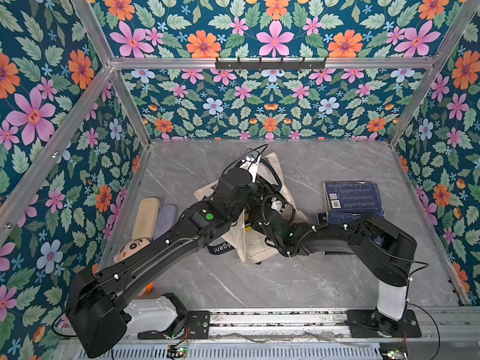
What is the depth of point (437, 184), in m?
0.984
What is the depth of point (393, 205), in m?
1.008
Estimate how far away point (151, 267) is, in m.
0.448
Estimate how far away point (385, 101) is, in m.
1.105
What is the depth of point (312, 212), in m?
0.982
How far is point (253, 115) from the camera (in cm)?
115.6
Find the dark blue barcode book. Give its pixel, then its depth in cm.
(357, 196), 97.2 cm
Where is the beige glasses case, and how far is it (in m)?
(148, 211), 0.954 m
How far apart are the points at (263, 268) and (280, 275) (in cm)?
5.8
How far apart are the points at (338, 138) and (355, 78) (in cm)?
33.0
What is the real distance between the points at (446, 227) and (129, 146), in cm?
130.4
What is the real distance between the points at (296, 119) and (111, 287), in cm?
95.6
